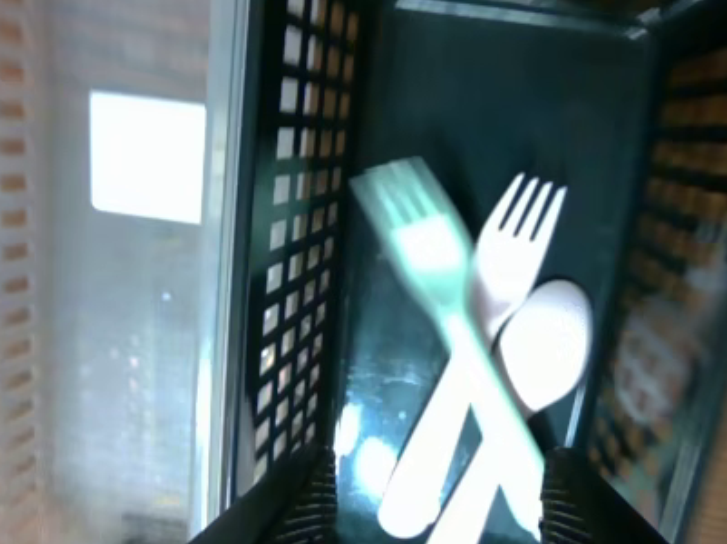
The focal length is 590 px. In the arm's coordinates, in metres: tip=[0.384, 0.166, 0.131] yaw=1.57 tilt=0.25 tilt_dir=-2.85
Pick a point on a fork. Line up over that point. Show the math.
Fork: at (510, 242)
Spot straight below the gripper: (461, 305)
Offset right in the picture ≈ 0.017 m
Offset up in the picture ≈ 0.023 m
Picture right, in the arm's axes = (cos(yaw), sin(yaw)) = (cos(1.57), sin(1.57)) = (0.001, 1.000)
Picture up, in the arm's axes = (-sin(yaw), cos(yaw)) = (-1.000, 0.001)
Move = offset right * picture right + offset up * picture up = 0.017 * (0.001, 1.000) + 0.023 * (-1.000, 0.001) = (-0.023, 0.017) m
New position = tip + move = (0.384, 0.166) + (-0.023, 0.017) = (0.361, 0.183) m
Distance to move = sqrt((-0.023)^2 + 0.017^2) = 0.029 m
Lined up before moving (within 0.02 m)? 0.029 >= 0.02, so no
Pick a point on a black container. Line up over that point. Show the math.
Black container: at (499, 80)
Spot straight below the gripper: (461, 305)
Offset right in the picture ≈ 0.012 m
Offset up in the picture ≈ 0.080 m
Picture right, in the arm's axes = (cos(yaw), sin(yaw)) = (cos(1.57), sin(1.57)) = (0.001, 1.000)
Picture up, in the arm's axes = (-sin(yaw), cos(yaw)) = (-1.000, 0.001)
Move = offset right * picture right + offset up * picture up = 0.012 * (0.001, 1.000) + 0.080 * (-1.000, 0.001) = (-0.080, 0.012) m
New position = tip + move = (0.384, 0.166) + (-0.080, 0.012) = (0.304, 0.178) m
Distance to move = sqrt((-0.080)^2 + 0.012^2) = 0.081 m
Lined up before moving (within 0.02 m)? 0.081 >= 0.02, so no
